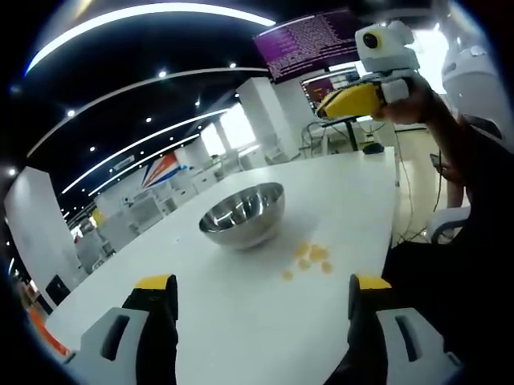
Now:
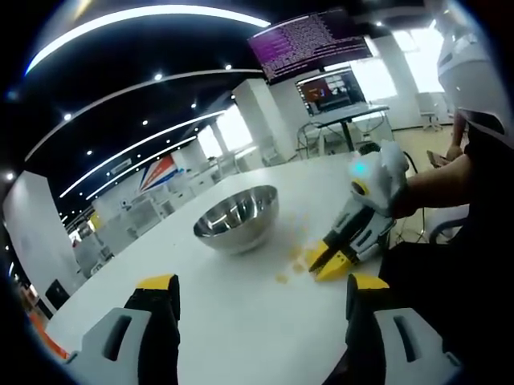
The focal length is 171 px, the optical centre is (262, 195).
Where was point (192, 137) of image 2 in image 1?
[195, 135]
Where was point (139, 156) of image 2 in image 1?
[142, 152]
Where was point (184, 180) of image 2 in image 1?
[187, 177]
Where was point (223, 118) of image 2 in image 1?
[227, 116]
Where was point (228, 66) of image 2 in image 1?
[232, 65]
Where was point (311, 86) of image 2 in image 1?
[316, 85]
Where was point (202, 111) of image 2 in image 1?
[206, 109]
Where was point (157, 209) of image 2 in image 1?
[160, 206]
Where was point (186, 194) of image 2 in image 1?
[189, 191]
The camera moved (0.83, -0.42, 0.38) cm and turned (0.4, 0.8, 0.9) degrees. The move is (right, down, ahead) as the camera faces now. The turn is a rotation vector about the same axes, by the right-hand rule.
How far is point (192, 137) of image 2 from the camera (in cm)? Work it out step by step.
In image 1: (195, 135)
Lens distortion: too large to triangulate
Depth by eye ≈ 548.6 cm
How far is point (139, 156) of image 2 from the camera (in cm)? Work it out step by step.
In image 1: (142, 152)
Lens distortion: too large to triangulate
Depth by eye ≈ 504.4 cm
